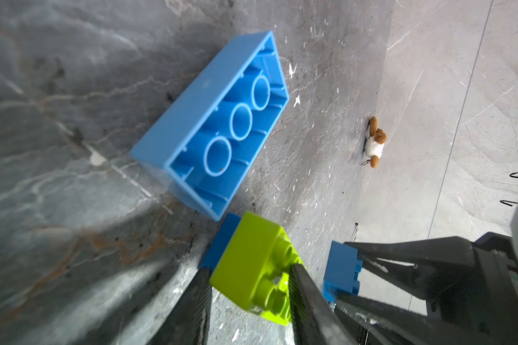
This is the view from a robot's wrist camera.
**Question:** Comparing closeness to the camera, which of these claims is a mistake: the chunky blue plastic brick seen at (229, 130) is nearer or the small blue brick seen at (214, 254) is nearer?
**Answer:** The small blue brick is nearer

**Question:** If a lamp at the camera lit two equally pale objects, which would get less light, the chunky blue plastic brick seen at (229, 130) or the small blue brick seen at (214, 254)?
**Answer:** The small blue brick

